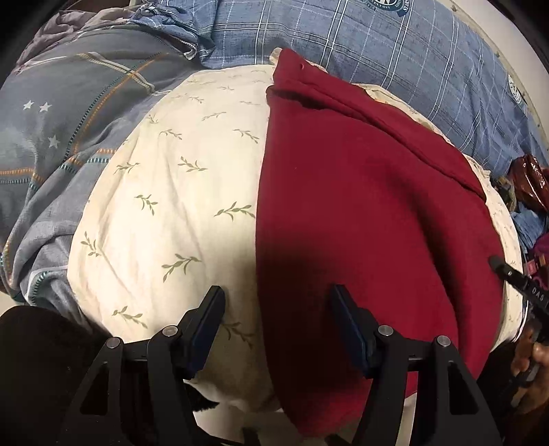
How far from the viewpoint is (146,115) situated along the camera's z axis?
0.190m

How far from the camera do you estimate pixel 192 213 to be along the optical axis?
13.3 cm

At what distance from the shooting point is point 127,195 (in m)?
0.128

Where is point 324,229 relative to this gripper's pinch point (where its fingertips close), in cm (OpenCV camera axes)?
(3.2, -3.8, 0.9)

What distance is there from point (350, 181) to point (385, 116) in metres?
0.181

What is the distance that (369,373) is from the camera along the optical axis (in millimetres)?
61

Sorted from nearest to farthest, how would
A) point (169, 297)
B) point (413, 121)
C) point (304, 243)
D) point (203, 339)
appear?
point (203, 339)
point (169, 297)
point (304, 243)
point (413, 121)

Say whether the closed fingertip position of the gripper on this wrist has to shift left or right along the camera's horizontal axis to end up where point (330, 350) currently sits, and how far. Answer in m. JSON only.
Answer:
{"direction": "right", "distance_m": 0.031}

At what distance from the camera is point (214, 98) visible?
20.8 cm

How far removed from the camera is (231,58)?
0.338 m

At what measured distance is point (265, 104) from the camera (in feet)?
0.709

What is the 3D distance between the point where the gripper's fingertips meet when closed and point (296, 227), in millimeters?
42

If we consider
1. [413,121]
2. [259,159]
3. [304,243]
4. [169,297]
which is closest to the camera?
[169,297]

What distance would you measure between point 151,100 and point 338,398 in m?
0.387

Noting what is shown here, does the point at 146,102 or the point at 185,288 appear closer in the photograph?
the point at 185,288

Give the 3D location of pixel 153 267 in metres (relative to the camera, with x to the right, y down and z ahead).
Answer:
(-0.074, 0.020, 0.112)

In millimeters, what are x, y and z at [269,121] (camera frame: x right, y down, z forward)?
(-7, -114, 193)

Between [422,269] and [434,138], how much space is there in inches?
11.34

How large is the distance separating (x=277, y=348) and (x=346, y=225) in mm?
93

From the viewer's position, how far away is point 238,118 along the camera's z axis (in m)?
0.187

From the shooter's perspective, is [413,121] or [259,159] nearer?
[259,159]

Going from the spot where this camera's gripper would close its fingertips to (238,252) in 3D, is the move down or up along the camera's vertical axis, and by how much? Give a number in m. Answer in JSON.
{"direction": "up", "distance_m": 0.024}

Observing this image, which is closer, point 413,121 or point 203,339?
point 203,339

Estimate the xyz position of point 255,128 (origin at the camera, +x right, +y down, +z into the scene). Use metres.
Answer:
(-0.020, -0.100, 0.183)

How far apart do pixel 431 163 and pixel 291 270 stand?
266 millimetres

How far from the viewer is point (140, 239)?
0.381ft

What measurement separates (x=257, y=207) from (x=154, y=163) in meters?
0.095
